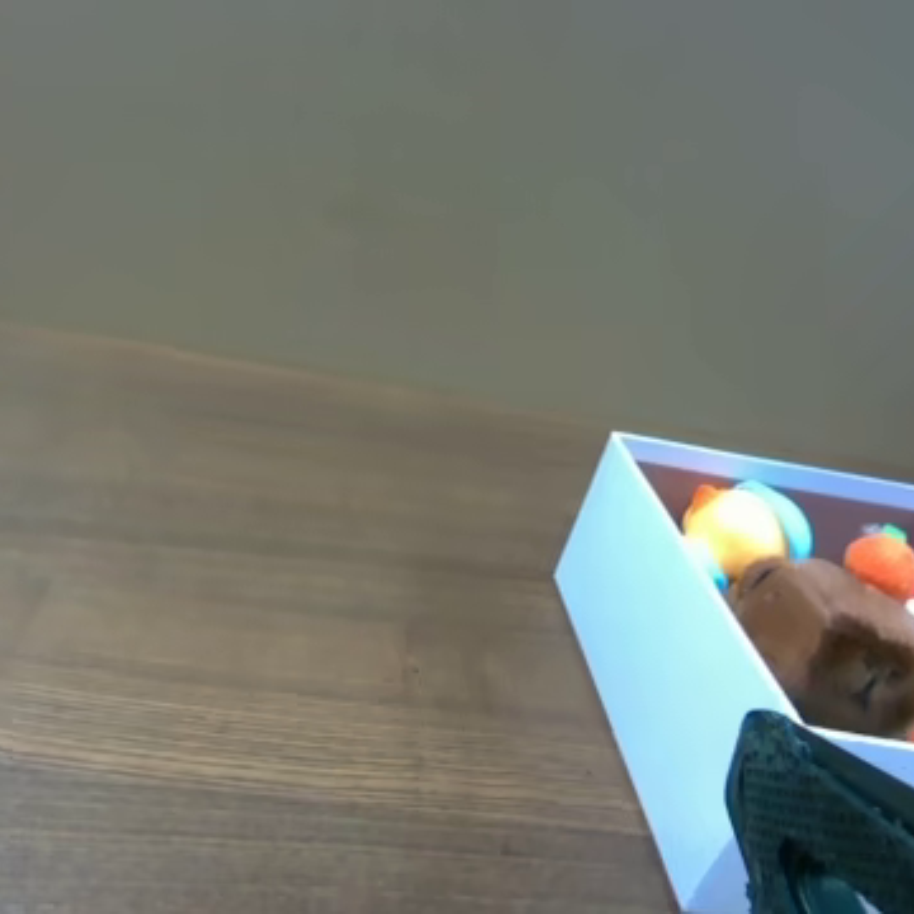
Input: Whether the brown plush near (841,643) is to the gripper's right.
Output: Yes
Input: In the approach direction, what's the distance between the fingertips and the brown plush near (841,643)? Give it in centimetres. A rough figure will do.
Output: 14
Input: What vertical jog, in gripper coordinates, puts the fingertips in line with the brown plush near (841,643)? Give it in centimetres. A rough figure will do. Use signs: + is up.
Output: -10
